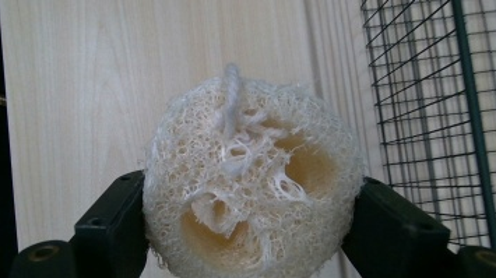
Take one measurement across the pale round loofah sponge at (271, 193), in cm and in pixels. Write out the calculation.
True span ~ 5.0 cm
Edge pixels: (146, 174), (351, 206)
Apparent span = sqrt((351 - 146)**2 + (206 - 174)**2) = 207 px
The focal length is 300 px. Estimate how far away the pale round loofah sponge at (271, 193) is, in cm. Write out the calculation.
Distance = focal length * true span / apparent span = 300 * 5.0 / 207 = 7.2 cm
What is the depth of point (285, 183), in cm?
7.0
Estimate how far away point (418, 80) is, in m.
0.195
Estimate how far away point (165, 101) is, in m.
0.201
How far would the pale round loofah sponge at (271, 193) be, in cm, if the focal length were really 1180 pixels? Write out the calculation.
Distance = focal length * true span / apparent span = 1180 * 5.0 / 207 = 28.5 cm
